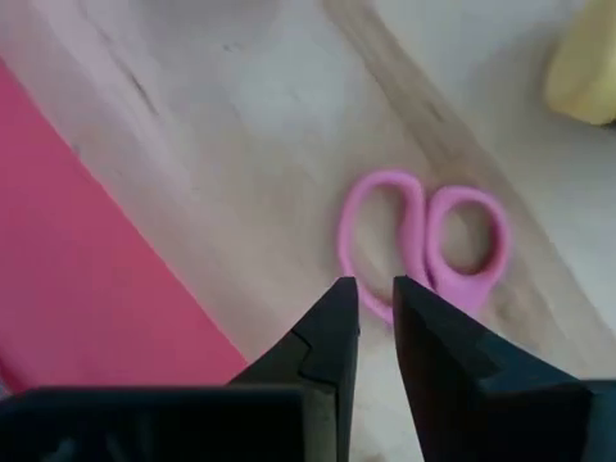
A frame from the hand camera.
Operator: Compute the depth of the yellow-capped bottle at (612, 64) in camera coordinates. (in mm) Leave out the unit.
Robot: 90
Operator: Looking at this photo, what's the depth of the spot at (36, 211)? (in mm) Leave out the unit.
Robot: 159
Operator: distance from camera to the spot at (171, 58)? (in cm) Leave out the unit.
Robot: 13.7
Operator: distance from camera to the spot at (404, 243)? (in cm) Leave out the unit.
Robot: 14.2
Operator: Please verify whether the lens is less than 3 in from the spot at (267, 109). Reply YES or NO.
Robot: NO.
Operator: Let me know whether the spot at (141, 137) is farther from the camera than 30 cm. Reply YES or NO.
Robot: NO.
